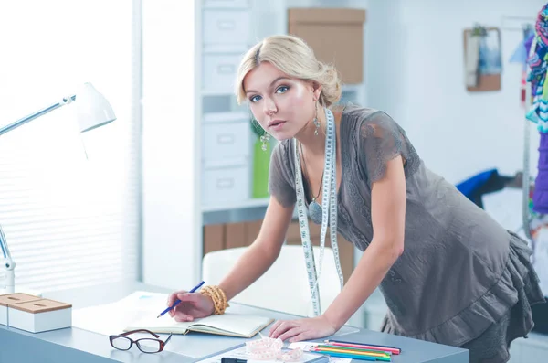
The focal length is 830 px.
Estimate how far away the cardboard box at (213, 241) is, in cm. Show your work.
Endpoints: (213, 224), (213, 251)
Actual span ~ 11.8 cm
Apparent span = 251 - 224 = 27 px
Distance from the camera = focal length * actual span / apparent span = 830 * 11.8 / 27 = 362.7 cm
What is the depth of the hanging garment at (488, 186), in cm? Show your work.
Endpoints: (455, 186), (514, 177)
Actual span ~ 28.6 cm
Apparent span = sqrt((514 - 455)**2 + (186 - 177)**2) = 60 px
Distance from the camera = focal length * actual span / apparent span = 830 * 28.6 / 60 = 395.6 cm
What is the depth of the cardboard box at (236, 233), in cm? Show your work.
Endpoints: (234, 222), (234, 247)
Actual span ~ 11.2 cm
Apparent span = 247 - 222 = 25 px
Distance from the camera = focal length * actual span / apparent span = 830 * 11.2 / 25 = 371.8 cm
